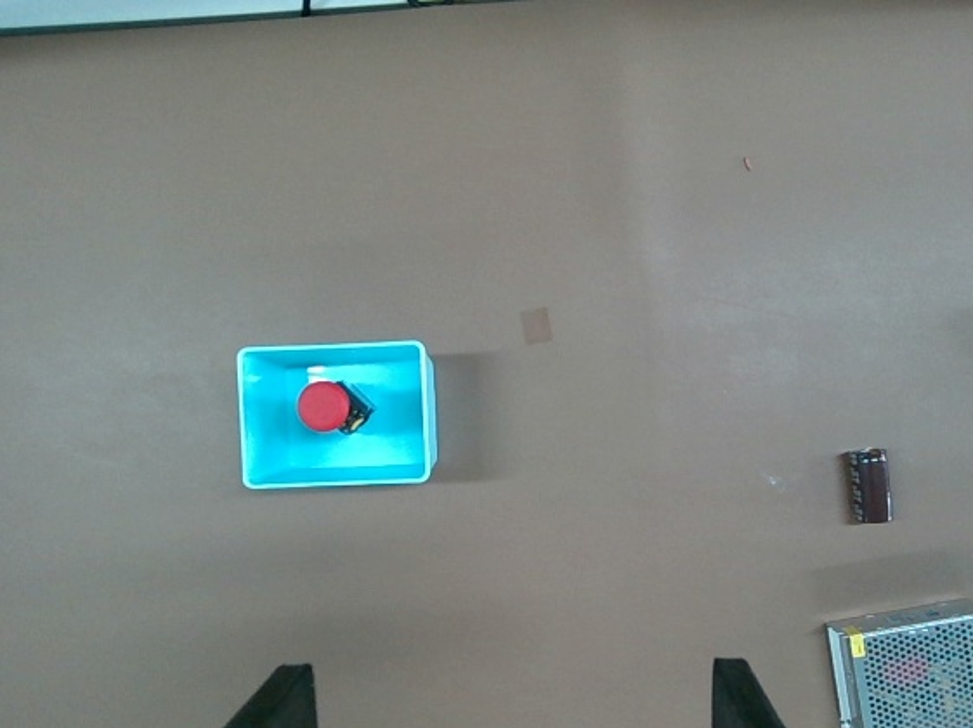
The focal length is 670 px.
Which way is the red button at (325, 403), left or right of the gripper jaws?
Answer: My answer: left.
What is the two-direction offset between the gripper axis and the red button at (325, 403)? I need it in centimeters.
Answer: Shift 16.5 cm left and 4.8 cm up.
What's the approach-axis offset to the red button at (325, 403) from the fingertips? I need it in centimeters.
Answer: 33.9 cm from the fingertips.
